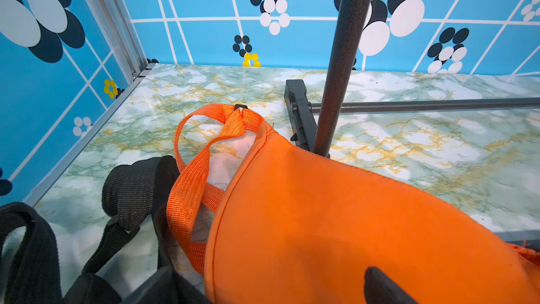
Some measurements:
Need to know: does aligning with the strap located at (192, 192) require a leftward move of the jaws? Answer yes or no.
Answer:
Yes
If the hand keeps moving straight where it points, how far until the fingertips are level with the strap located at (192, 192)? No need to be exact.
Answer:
84 mm
